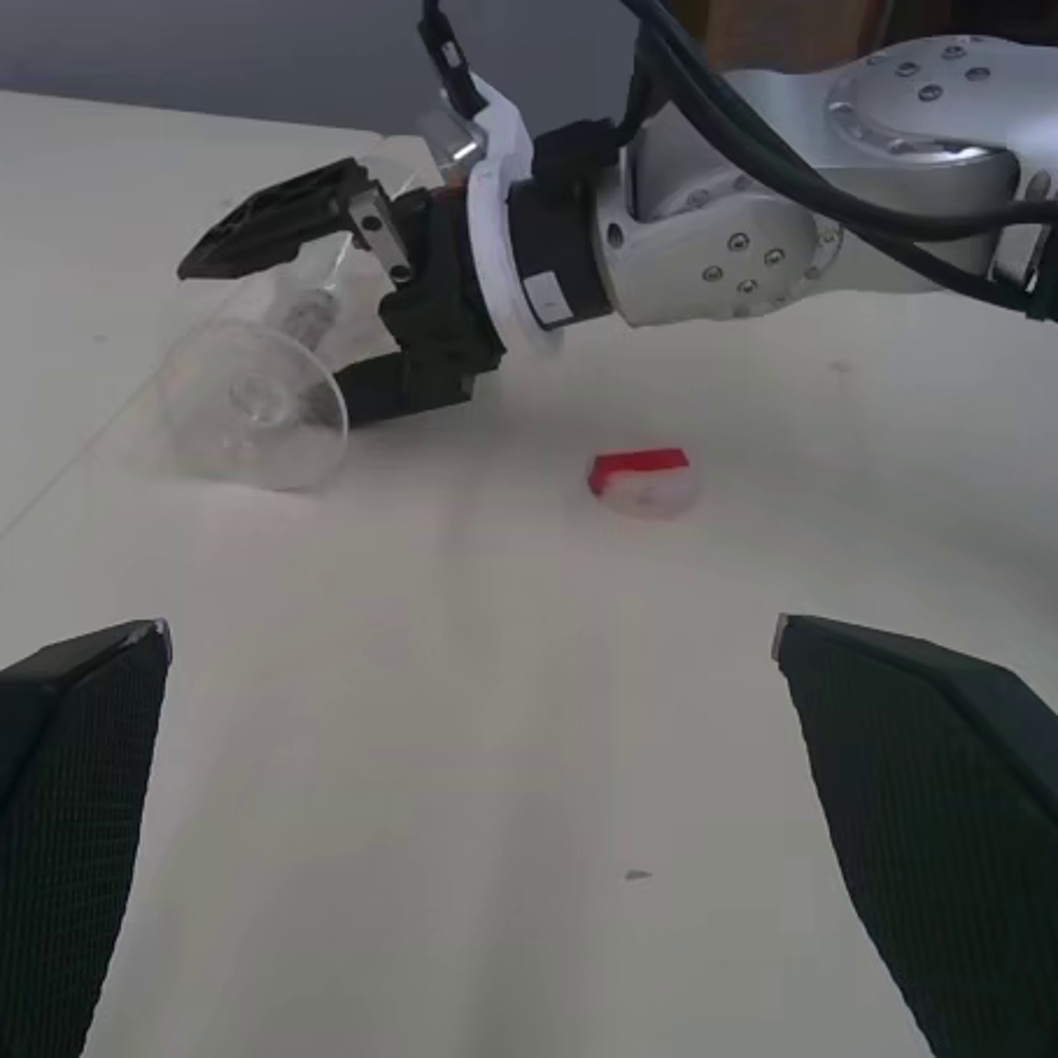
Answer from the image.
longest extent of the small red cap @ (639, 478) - 4.3 centimetres
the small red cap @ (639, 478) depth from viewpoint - 34.4 centimetres
